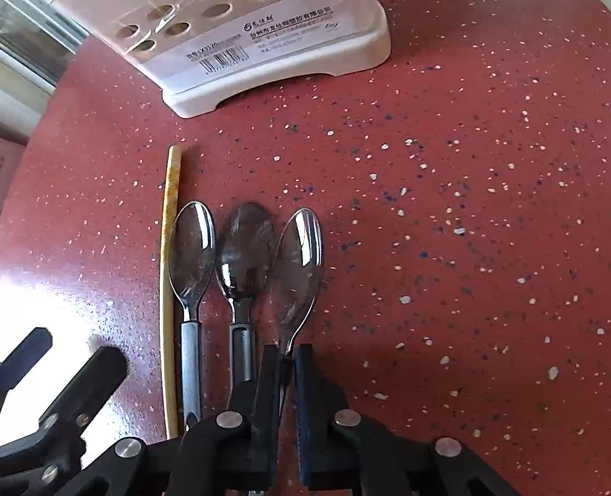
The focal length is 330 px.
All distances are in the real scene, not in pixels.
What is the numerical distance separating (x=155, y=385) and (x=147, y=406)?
0.050 ft

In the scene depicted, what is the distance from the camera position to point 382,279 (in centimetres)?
13.2

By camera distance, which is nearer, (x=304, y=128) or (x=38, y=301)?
(x=304, y=128)

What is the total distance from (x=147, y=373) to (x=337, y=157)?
15.4cm

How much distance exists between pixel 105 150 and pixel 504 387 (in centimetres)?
32.3

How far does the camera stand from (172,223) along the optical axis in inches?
6.81

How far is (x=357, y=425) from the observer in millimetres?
73

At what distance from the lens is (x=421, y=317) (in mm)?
122

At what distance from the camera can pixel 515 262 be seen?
11.5 centimetres

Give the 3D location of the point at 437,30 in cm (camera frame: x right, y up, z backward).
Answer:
(8.7, 14.1, -16.4)

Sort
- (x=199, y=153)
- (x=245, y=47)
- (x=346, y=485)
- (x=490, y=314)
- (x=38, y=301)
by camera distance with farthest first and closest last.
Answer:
(x=38, y=301), (x=199, y=153), (x=245, y=47), (x=490, y=314), (x=346, y=485)

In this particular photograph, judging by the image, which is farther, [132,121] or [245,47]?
[132,121]

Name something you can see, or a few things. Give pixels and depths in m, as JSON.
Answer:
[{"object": "red speckled worktop", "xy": [506, 229], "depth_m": 0.120}, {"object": "pale chopstick", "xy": [167, 300], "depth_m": 0.158}, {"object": "beige perforated holder", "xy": [250, 6], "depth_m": 0.128}]

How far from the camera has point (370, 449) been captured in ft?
0.210

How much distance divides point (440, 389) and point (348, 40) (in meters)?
0.176

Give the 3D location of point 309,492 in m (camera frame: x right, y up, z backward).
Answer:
(0.003, -0.104, -0.112)

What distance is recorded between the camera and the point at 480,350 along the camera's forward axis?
11.0 centimetres

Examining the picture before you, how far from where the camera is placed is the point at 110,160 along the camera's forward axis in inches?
9.13
